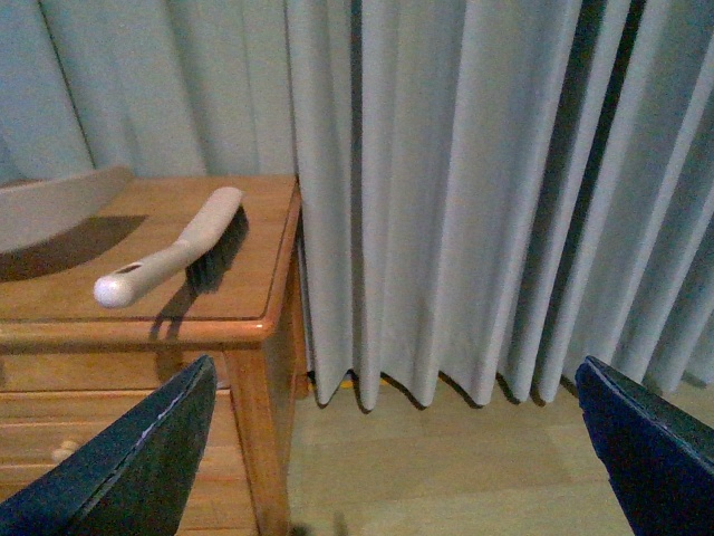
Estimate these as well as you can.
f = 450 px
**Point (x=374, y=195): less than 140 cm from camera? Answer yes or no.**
yes

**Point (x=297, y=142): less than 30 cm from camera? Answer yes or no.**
no

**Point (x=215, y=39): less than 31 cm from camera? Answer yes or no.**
no

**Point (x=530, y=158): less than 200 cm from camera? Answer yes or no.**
yes

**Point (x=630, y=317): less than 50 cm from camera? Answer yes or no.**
no

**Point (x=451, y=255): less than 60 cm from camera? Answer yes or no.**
no

